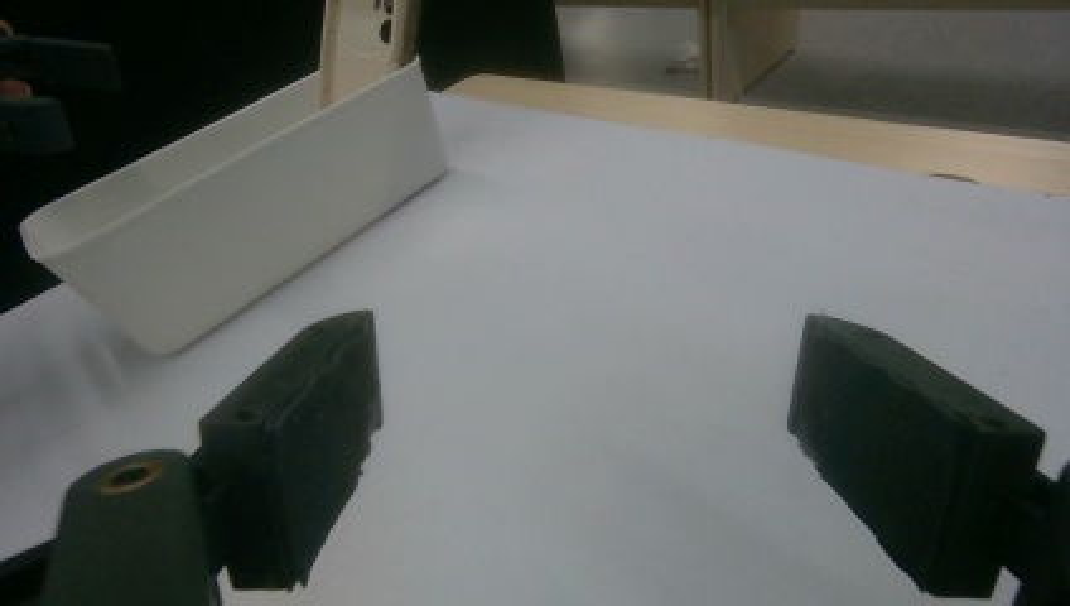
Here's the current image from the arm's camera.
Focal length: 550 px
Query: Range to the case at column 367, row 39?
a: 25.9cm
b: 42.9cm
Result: b: 42.9cm
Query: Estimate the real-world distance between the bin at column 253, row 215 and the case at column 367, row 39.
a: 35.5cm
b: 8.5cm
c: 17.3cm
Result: c: 17.3cm
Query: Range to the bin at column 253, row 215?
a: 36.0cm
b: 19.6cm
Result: a: 36.0cm
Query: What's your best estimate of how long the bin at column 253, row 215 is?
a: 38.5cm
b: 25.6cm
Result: b: 25.6cm
